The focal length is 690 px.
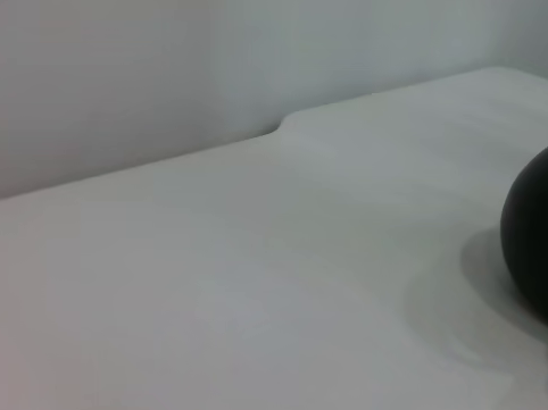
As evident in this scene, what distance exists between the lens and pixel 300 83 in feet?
1.911

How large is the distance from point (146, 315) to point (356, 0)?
380 millimetres

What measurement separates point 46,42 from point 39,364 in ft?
0.668

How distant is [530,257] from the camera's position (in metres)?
0.333

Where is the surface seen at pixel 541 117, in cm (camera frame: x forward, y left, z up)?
(67.2, -25.9, 8.5)

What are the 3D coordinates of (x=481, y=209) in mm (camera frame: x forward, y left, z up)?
(462, -139, -3)

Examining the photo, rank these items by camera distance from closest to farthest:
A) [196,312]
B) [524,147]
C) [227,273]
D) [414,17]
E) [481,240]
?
[196,312], [227,273], [481,240], [524,147], [414,17]

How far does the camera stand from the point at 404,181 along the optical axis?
0.489 meters

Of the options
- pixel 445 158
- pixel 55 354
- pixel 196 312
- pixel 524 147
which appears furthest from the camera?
pixel 524 147

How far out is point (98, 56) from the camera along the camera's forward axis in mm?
431

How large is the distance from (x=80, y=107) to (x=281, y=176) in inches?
5.32

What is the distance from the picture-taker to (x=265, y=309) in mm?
328

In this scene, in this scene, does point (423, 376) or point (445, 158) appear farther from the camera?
point (445, 158)

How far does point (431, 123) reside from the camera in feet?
2.008

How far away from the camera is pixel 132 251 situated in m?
0.360

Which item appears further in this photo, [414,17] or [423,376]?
[414,17]

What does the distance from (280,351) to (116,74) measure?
0.231 meters

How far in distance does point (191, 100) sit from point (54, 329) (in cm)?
24.4

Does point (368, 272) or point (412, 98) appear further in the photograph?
point (412, 98)

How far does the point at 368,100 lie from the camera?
64.5cm

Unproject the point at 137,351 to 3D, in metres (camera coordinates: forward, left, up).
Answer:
(0.291, 0.057, -0.062)

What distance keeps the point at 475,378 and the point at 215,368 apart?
114 millimetres

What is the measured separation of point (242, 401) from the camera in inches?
10.67
